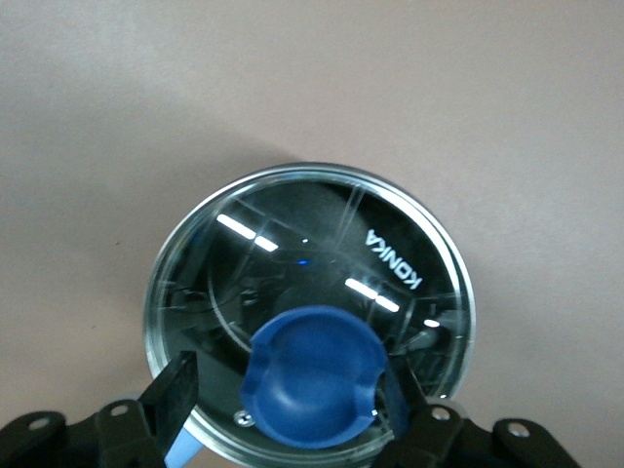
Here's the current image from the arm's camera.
1. Could you tell me whether the blue knob would fit into a gap 26 millimetres wide? (yes/no)
no
